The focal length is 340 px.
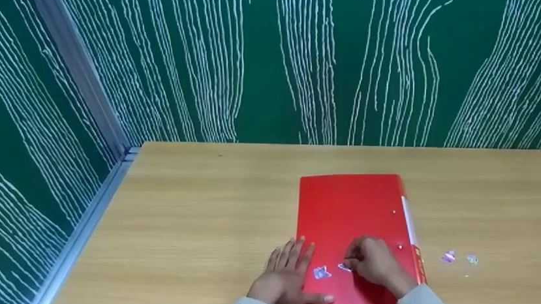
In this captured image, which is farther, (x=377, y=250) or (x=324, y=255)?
(x=324, y=255)

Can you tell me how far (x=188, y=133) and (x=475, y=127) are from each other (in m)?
0.755

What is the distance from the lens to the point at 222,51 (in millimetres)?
771

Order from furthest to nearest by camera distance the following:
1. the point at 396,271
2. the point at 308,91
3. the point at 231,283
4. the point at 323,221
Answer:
the point at 308,91 > the point at 323,221 > the point at 231,283 > the point at 396,271

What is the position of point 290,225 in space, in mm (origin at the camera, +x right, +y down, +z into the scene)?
(43, 159, 737)

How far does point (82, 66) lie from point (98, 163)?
0.245m

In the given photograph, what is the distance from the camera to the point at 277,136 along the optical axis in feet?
3.043

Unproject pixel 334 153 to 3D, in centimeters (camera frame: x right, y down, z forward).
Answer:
(16.9, 0.3, 90.2)

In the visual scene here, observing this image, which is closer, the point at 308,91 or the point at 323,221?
the point at 323,221

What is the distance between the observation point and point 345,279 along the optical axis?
2.065 feet

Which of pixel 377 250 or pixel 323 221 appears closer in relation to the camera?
pixel 377 250

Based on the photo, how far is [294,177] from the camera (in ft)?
2.757

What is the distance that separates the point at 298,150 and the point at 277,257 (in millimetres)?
329

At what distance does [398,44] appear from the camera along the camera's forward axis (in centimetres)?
70.6

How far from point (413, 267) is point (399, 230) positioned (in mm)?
82

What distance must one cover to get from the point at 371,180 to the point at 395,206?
90 millimetres

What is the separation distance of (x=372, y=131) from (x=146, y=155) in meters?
0.592

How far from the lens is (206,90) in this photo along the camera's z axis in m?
0.852

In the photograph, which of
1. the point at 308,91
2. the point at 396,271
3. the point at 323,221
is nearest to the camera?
the point at 396,271

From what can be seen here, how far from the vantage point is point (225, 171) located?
2.842ft

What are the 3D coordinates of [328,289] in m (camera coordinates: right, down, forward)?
(0.106, 0.252, 0.615)

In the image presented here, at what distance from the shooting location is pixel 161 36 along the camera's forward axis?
2.520 feet

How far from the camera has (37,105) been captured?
2.397ft
